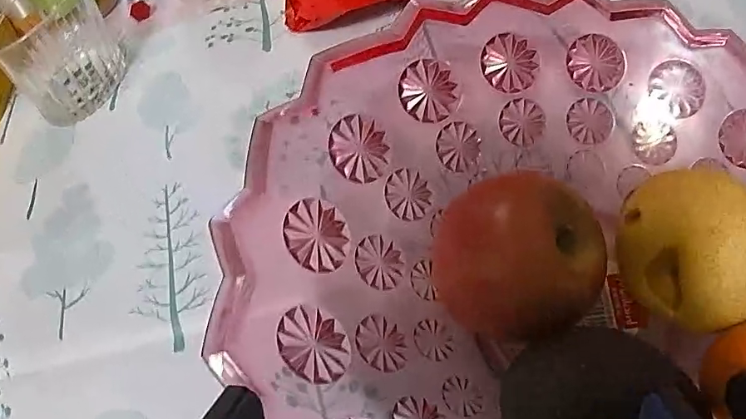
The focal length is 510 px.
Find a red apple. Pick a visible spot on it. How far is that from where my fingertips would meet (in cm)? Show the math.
Where the fingertips would meet: at (444, 388), depth ≈ 13.1 cm
Red apple: at (520, 244), depth ≈ 17.3 cm
Forward = object depth − fingertip depth = 17.3 − 13.1 = 4.2 cm
Right of the fingertips ≈ 2.6 cm
Down from the fingertips ≈ -3.8 cm
Total distance = √(forward² + right² + down²) = √(4.2² + 2.6² + (-3.8)²) = 6.2 cm
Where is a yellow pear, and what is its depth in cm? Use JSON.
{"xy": [699, 256], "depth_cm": 16.7}
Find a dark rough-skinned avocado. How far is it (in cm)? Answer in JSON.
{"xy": [570, 398], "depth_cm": 14.9}
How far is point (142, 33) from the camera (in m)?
0.317
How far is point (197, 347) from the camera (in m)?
0.217
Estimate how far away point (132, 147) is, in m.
0.269
